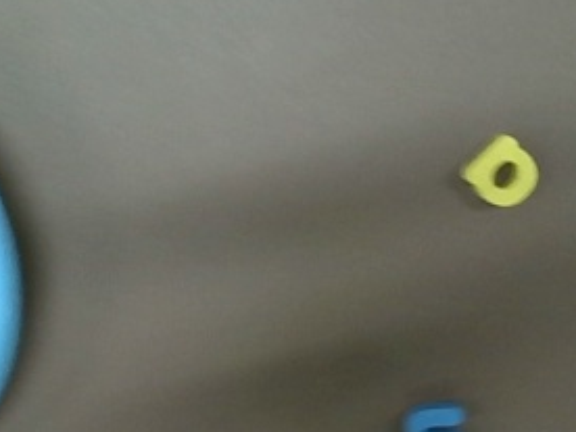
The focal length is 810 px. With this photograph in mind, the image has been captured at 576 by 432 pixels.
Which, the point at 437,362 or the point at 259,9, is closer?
the point at 259,9

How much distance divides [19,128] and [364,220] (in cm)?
14.2

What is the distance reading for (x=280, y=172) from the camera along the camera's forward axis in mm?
332

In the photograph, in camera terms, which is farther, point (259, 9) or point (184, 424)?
point (184, 424)

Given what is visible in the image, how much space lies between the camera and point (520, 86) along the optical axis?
330 mm

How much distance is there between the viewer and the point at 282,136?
32.9 cm

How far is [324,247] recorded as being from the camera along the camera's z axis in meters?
0.337

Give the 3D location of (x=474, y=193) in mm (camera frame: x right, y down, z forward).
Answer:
(77, -9, 336)

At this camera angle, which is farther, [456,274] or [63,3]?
[456,274]

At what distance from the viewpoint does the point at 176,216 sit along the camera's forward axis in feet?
1.091

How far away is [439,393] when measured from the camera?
1.147 feet

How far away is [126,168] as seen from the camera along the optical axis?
1.078ft

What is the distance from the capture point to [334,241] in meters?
0.337

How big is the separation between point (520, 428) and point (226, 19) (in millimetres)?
215

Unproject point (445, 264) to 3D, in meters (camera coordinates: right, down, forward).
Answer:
(0.066, 0.021, 0.340)

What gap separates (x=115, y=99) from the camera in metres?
0.324

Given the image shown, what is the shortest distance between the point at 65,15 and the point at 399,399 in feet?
0.683

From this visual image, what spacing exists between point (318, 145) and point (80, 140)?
3.72 inches

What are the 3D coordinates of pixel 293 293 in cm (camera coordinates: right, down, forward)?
(0.2, 3.3, 34.0)

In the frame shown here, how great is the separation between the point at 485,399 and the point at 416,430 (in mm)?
34
